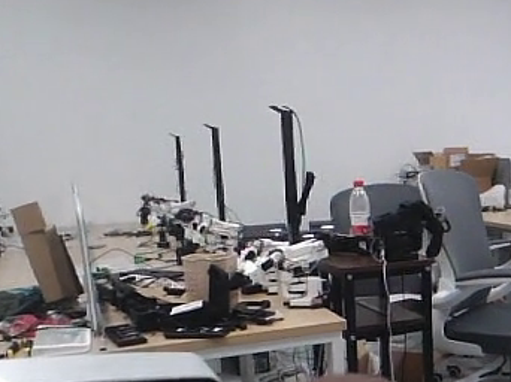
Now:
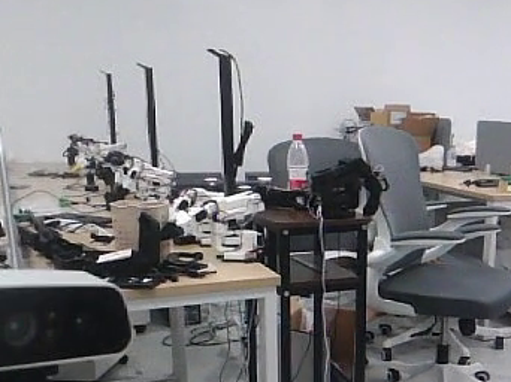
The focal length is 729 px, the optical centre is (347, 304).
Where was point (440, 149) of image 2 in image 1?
[501, 189]
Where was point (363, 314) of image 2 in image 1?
[431, 356]
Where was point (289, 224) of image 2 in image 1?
[353, 269]
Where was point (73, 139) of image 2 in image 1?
[146, 199]
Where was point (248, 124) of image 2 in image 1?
[310, 175]
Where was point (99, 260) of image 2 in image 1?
[172, 312]
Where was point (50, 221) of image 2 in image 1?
[125, 277]
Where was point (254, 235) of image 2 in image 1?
[319, 281]
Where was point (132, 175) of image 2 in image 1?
[201, 230]
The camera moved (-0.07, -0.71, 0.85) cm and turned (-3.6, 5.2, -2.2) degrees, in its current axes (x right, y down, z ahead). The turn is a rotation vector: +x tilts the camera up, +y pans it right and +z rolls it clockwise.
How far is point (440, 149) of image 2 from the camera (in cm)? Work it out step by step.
Same point in image 1: (501, 189)
Lens distortion: small
Without the rotation = (501, 189) rotated by (3.6, -5.2, 2.2) degrees = (440, 148)
Parallax in y = 148 - 149 = -1 px, too small to triangulate
Depth by eye ≈ 419.8 cm
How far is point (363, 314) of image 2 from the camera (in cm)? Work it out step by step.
Same point in image 1: (431, 356)
Lens distortion: small
Without the rotation = (431, 356) rotated by (3.6, -5.2, 2.2) degrees = (363, 312)
Parallax in y = 312 - 314 = -2 px, too small to triangulate
Depth by eye ≈ 231.3 cm
